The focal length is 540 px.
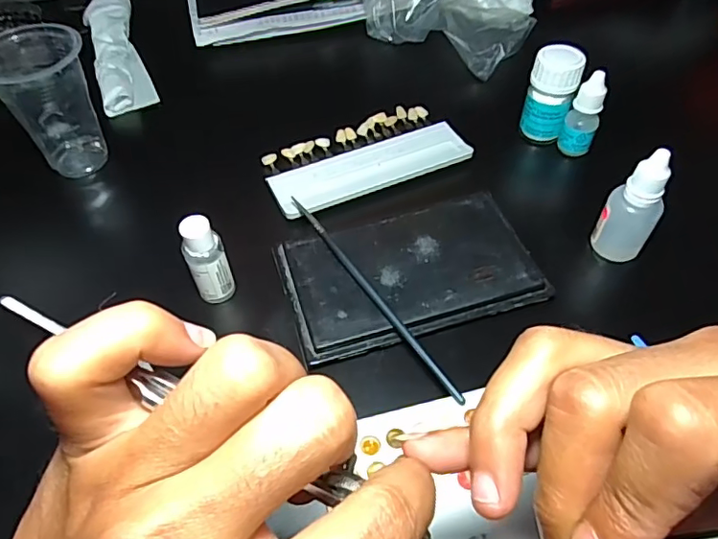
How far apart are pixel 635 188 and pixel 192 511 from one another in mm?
297

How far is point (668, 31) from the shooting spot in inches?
22.84

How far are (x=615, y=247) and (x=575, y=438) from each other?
9.47 inches

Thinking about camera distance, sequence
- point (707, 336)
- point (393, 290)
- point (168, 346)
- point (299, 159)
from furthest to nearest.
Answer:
point (299, 159) > point (393, 290) > point (707, 336) > point (168, 346)

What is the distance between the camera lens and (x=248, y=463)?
122 millimetres

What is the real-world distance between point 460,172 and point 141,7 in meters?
0.368

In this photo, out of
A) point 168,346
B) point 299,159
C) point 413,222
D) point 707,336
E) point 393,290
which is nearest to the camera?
point 168,346

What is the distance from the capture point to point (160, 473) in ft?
0.408

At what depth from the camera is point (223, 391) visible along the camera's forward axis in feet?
0.399

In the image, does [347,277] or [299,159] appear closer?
[347,277]

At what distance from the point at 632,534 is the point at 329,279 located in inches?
8.89

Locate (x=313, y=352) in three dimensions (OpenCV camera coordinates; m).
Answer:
(-0.026, 0.047, 0.309)

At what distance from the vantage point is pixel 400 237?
1.152 feet

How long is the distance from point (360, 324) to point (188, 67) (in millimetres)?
356

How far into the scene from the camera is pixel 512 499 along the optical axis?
145 millimetres

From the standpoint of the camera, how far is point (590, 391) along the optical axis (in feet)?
0.468

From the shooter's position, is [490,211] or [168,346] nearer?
[168,346]

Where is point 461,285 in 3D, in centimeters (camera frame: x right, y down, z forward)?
(6.1, 0.9, 32.8)

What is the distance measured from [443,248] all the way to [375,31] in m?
0.272

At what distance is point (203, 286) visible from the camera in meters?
0.325

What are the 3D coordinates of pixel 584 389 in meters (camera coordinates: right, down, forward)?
(0.059, 0.031, 0.143)

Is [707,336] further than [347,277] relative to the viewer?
No

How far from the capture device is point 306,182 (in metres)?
0.390
